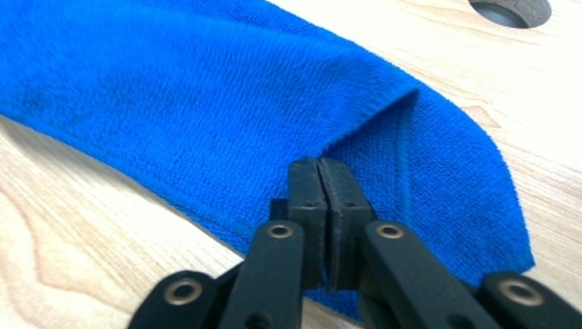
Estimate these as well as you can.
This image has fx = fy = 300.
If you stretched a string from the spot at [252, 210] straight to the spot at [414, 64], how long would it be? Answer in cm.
Best guess: 12.1 cm.
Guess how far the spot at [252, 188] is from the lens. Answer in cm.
Its depth is about 10.9 cm.
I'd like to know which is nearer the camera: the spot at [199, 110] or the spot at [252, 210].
It's the spot at [252, 210].
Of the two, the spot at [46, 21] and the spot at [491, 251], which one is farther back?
Looks like the spot at [46, 21].
